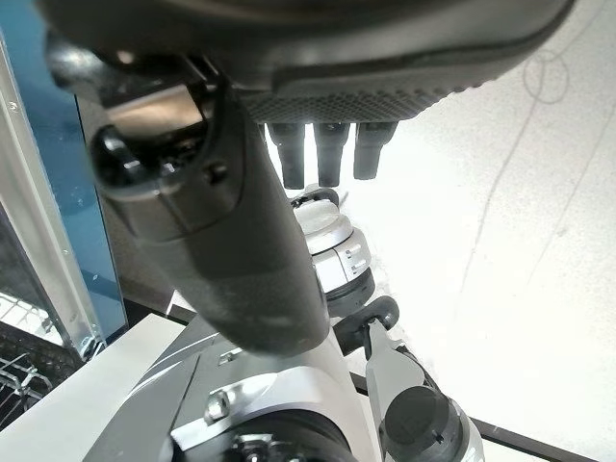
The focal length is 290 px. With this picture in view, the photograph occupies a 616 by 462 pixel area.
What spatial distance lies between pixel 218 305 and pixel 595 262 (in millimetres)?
841

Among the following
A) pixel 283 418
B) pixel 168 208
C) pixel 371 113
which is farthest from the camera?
pixel 283 418

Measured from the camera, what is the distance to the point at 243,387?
120 millimetres

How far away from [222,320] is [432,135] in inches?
25.14

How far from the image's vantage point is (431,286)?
0.713 meters

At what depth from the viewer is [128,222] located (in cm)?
5.5

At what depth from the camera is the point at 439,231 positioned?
662mm

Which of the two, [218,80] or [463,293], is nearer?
[218,80]

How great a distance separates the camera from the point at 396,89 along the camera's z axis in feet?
0.216

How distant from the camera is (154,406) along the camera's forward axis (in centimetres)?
12.8

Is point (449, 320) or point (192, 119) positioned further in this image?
point (449, 320)

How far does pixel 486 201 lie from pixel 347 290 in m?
0.492

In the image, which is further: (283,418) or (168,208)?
(283,418)

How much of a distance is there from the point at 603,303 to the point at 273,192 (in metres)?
0.900

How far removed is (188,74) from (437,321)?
2.683 feet

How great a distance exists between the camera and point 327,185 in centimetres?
16.5

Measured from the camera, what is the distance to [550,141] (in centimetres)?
56.7

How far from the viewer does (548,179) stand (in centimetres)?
58.9

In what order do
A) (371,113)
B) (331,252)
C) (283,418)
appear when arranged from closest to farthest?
(371,113) → (283,418) → (331,252)

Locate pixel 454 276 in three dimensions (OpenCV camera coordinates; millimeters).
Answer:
(350, 83, 692)

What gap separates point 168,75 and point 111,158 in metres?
0.017

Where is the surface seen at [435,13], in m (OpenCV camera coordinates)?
(0.020, -0.036, 0.046)

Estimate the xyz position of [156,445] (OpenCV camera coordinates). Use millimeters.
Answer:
(-54, 74, 106)
